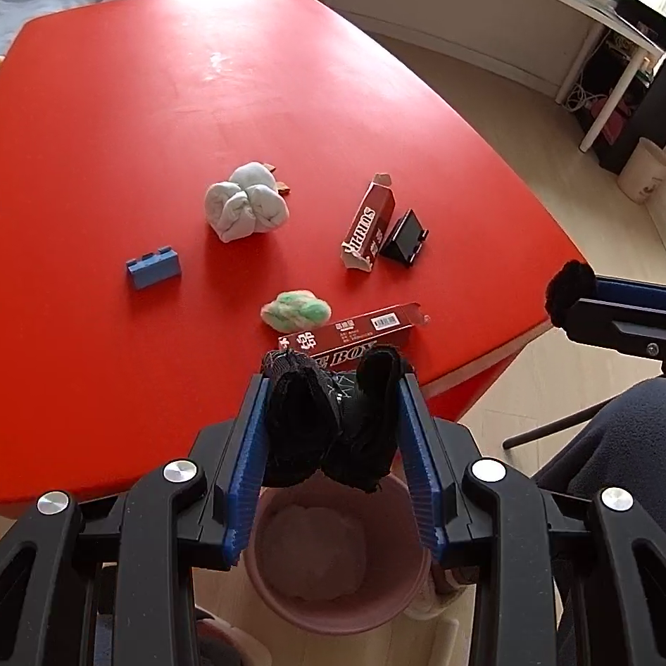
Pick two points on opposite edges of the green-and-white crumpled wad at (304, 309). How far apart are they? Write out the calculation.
Actual size ≈ 4.1 cm
Edge pixels: (261, 317), (329, 306)
Size in the image = √((329 - 261)² + (317 - 306)²) = 69 px
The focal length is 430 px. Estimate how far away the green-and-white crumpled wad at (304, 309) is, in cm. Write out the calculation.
Distance from the camera = focal length × actual size / size in the image = 430 × 4.1 / 69 = 25.6 cm
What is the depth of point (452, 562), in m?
0.065
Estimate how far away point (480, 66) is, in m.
1.915
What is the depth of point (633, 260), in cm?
123.6
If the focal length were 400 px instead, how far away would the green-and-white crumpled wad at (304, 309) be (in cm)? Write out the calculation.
Distance from the camera = focal length × actual size / size in the image = 400 × 4.1 / 69 = 23.8 cm
